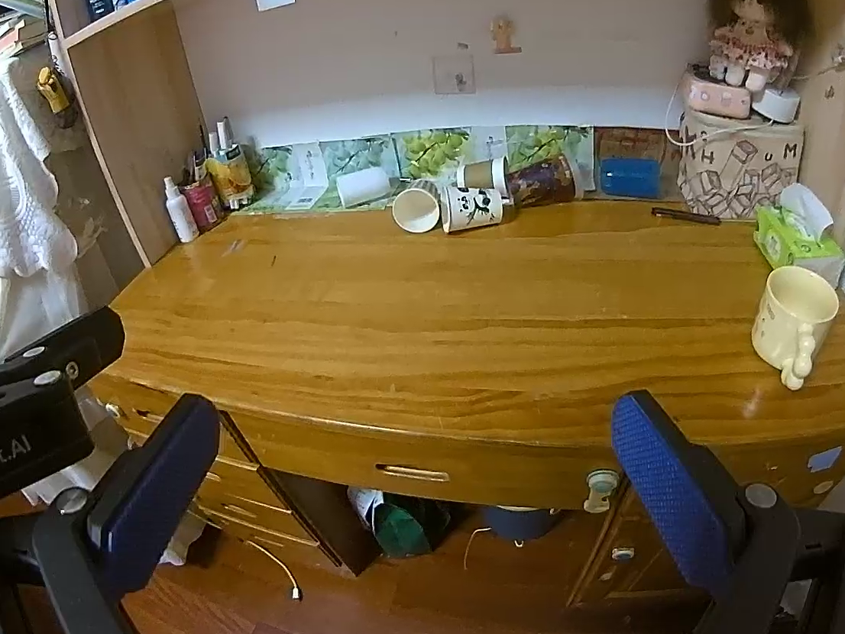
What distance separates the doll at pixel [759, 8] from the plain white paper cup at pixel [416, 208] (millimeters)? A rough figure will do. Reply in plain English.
The plain white paper cup at pixel [416, 208] lies at a distance from the doll at pixel [759, 8] of about 639 mm.
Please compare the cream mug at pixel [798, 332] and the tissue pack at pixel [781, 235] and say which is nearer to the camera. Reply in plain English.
From the camera's viewpoint, the closer of the cream mug at pixel [798, 332] and the tissue pack at pixel [781, 235] is the cream mug.
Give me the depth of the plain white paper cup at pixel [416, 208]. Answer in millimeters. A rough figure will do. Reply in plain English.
From where the picture was taken, the plain white paper cup at pixel [416, 208] is about 750 mm away.
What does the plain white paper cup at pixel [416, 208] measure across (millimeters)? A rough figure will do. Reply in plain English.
The physical width of the plain white paper cup at pixel [416, 208] comes out to 78 mm.
